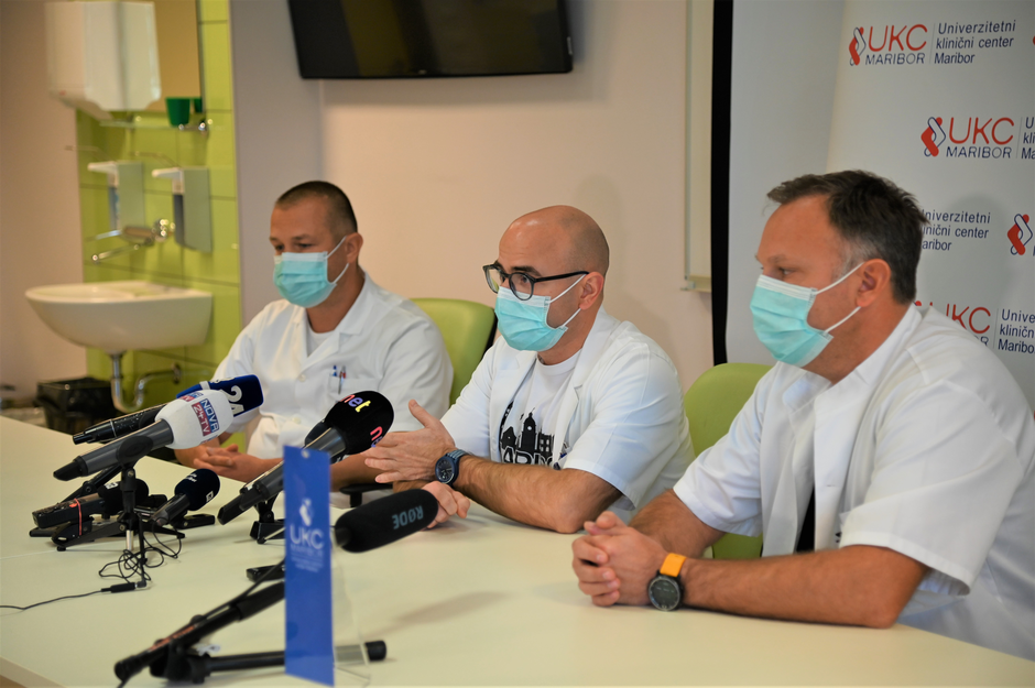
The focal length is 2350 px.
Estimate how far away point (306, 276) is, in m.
4.220
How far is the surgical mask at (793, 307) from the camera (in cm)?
297.0
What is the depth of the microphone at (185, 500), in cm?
376.0
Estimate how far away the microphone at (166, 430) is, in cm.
360.0
